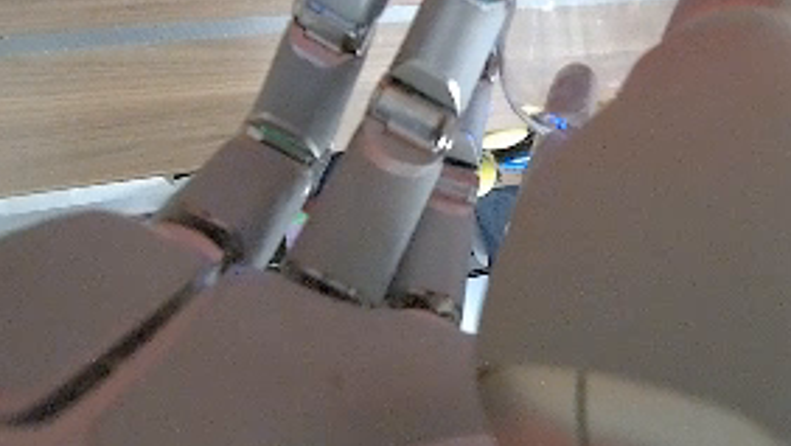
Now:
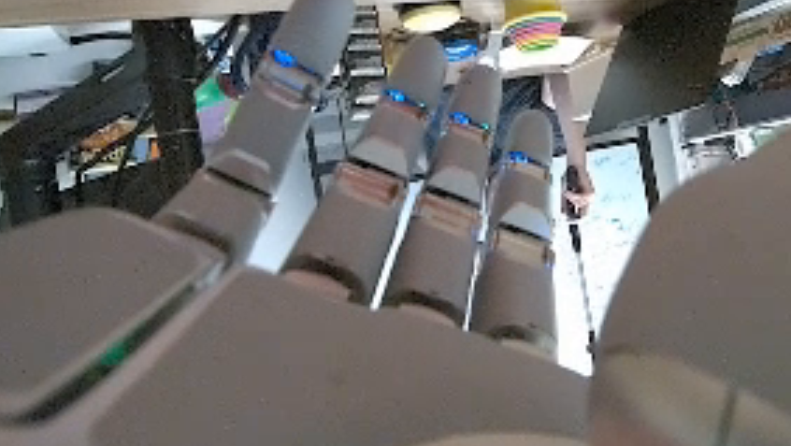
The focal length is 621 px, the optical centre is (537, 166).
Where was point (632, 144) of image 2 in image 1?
hidden
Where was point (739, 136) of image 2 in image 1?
out of view
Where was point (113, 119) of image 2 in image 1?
hidden
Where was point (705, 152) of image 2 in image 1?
hidden
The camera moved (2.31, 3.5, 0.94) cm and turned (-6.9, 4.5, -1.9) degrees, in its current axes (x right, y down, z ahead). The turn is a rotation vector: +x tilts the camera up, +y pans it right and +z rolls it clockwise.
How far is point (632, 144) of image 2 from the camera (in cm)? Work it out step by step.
Match in image 1: hidden, so can't triangulate
Estimated depth: about 231.9 cm
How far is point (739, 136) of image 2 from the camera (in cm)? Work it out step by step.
Match in image 1: out of view, so can't triangulate
Estimated depth: about 233.2 cm
